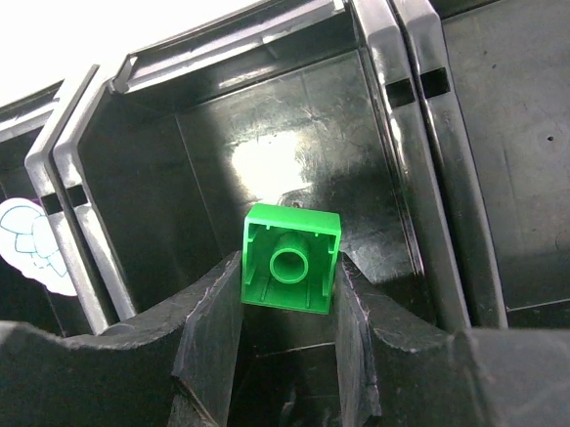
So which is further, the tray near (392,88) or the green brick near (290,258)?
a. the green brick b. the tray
a.
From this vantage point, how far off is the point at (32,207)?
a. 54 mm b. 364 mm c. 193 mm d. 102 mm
c.
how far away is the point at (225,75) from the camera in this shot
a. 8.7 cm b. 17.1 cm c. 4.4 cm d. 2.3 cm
b.
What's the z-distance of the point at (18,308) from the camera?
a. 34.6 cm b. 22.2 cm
b.
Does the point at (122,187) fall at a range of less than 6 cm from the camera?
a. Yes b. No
b.
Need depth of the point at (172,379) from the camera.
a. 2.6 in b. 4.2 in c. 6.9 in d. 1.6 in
a.
